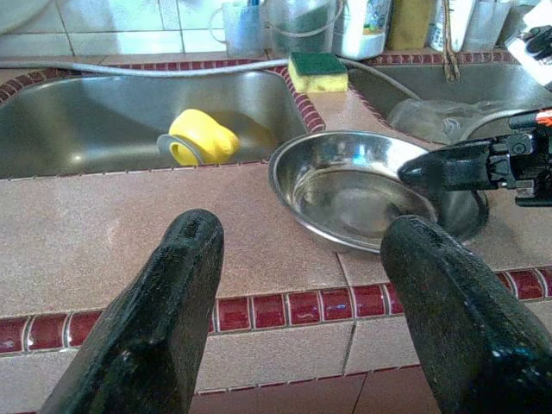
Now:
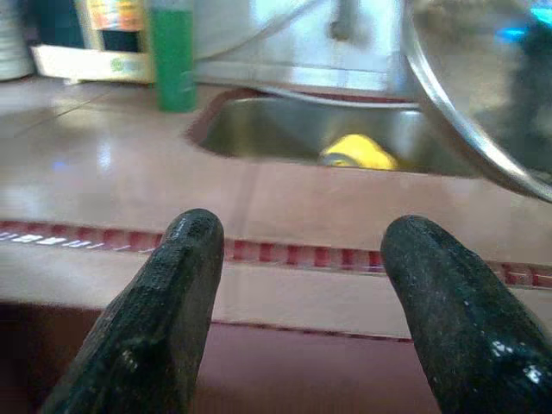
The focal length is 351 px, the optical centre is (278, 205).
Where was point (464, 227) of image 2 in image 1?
hidden
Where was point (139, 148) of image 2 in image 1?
out of view
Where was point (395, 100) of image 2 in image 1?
[238, 61]
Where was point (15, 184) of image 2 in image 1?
out of view
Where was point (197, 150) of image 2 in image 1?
out of view
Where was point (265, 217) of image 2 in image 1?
out of view
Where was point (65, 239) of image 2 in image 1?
out of view
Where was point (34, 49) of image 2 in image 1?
out of view
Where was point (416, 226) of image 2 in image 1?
on the gripper
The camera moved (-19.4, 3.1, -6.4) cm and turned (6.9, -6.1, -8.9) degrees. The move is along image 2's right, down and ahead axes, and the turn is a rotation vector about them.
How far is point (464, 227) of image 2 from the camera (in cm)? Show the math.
Match in image 1: hidden, so can't triangulate
Depth by eye ≈ 29.0 cm
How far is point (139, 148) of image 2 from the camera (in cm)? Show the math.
Match in image 1: out of view, so can't triangulate
Depth by eye ≈ 39.0 cm
